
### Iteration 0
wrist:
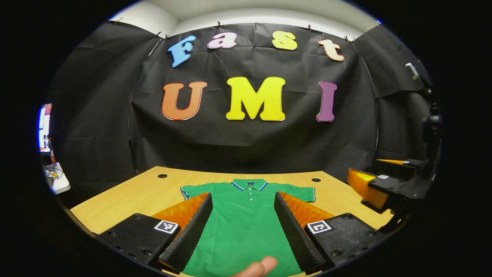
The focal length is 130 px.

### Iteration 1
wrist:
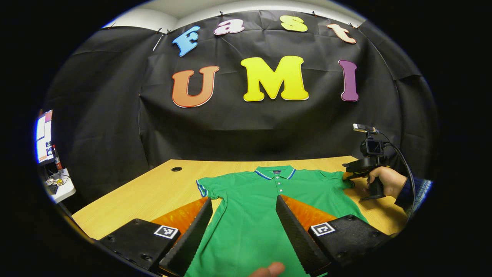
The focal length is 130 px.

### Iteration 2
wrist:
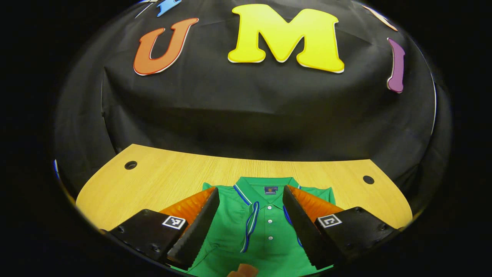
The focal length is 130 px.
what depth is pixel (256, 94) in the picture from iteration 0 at 65.0 cm
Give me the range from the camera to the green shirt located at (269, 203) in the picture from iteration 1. 27.5 cm
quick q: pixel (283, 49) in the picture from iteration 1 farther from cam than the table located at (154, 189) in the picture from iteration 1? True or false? true
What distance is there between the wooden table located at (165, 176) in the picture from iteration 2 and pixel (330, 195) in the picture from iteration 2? 48.9 cm
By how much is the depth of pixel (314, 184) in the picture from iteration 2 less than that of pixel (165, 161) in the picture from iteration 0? 36.1 cm
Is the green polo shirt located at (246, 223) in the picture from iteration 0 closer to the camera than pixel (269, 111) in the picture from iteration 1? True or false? true
